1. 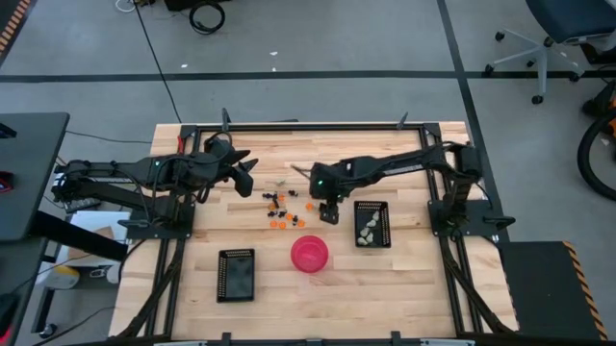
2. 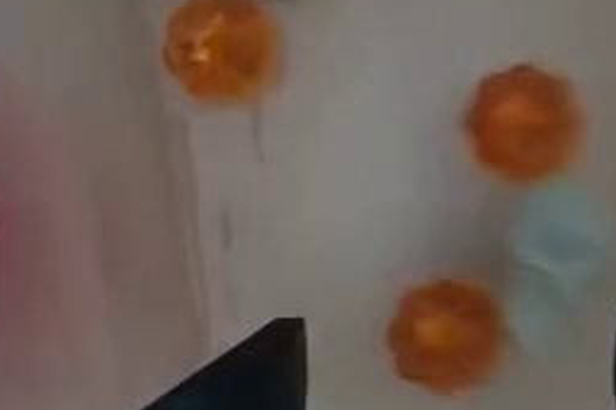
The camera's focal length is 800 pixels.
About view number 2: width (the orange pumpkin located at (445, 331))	1.0 inches.
